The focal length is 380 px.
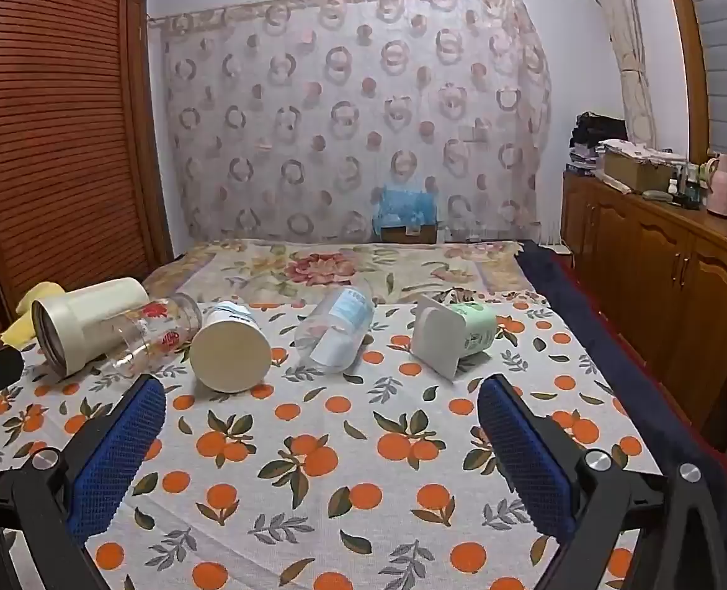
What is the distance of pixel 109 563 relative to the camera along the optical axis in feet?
0.497

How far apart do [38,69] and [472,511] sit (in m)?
1.335

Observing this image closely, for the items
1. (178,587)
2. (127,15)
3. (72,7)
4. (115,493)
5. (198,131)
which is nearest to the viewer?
(115,493)

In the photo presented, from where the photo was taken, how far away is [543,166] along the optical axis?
202.9 centimetres

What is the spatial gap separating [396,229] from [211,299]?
1.206m

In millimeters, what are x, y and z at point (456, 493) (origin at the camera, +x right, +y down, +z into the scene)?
(63, 130, 222)

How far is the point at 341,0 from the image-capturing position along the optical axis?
1.711 metres

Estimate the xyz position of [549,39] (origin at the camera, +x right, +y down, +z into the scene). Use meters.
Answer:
(1.154, -1.462, 1.690)

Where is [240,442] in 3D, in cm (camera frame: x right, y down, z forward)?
(-9.2, 11.5, 26.7)

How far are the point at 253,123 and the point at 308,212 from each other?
642mm

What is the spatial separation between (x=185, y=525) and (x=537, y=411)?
0.276 m

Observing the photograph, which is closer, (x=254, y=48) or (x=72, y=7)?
(x=72, y=7)

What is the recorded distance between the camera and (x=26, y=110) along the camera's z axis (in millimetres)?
650

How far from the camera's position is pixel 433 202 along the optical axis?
211.3 cm

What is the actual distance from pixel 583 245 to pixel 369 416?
205.0 centimetres

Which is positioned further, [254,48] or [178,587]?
[254,48]

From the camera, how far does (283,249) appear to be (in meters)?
1.552

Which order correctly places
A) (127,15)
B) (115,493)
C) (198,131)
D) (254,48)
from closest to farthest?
(115,493)
(127,15)
(254,48)
(198,131)

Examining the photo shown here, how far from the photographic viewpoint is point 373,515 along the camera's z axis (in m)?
0.210

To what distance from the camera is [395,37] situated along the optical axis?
5.896 ft

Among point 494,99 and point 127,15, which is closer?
point 127,15

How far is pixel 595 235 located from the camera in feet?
5.682

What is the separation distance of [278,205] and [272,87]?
73.0 cm
